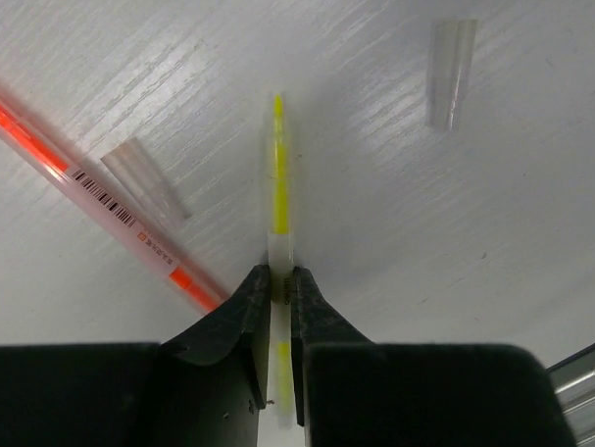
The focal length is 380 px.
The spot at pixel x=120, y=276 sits 14.6 cm from the camera.
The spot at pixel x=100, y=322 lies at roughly 15.4 cm from the camera.
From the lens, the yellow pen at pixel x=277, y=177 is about 13.5 cm away.
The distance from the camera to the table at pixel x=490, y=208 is 14.6 cm.
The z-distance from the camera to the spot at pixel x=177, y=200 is 13.6 cm.
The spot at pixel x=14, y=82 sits 11.7 cm from the camera.
